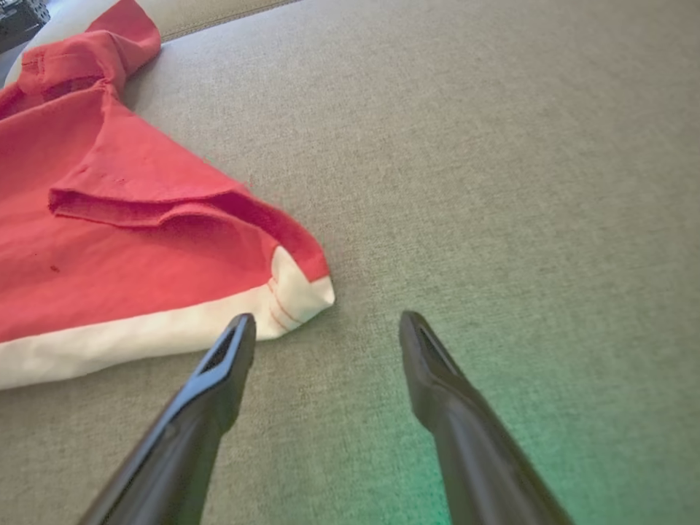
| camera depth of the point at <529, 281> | 12.4 cm. |
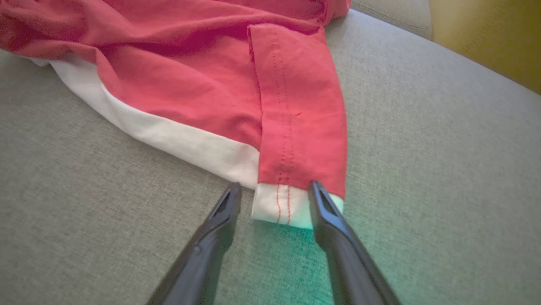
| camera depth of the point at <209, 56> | 20.5 cm. |
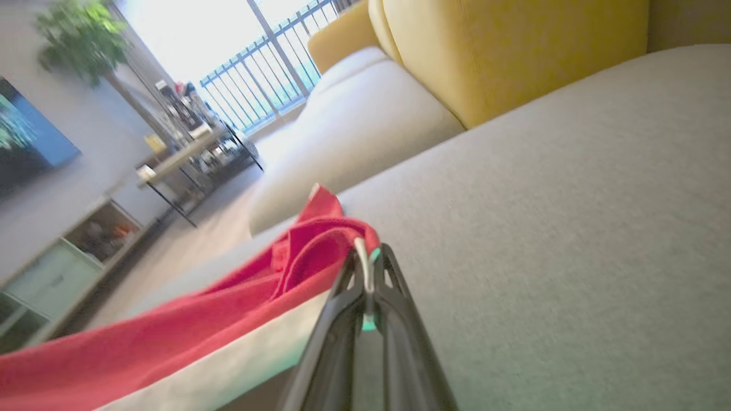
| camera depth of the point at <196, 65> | 313.2 cm. |
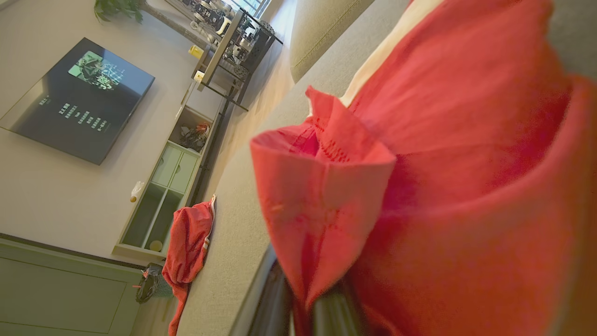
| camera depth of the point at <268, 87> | 187.0 cm. |
